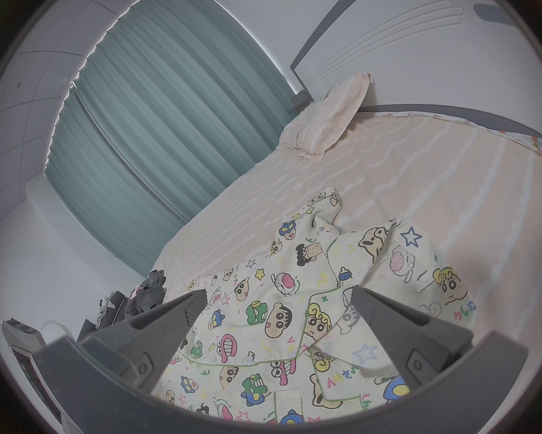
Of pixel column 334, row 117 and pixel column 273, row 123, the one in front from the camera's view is pixel column 334, row 117.
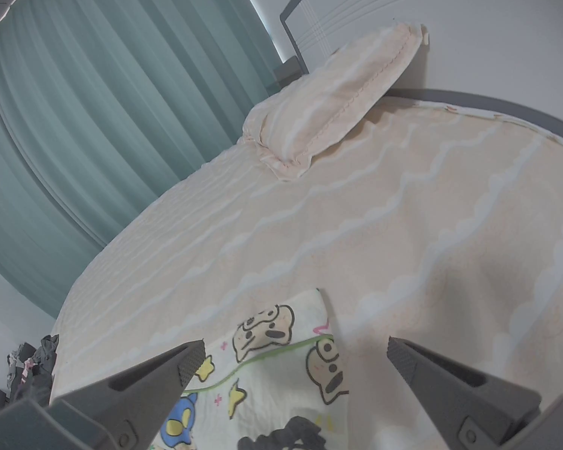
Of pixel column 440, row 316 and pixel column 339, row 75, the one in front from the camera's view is pixel column 440, row 316.
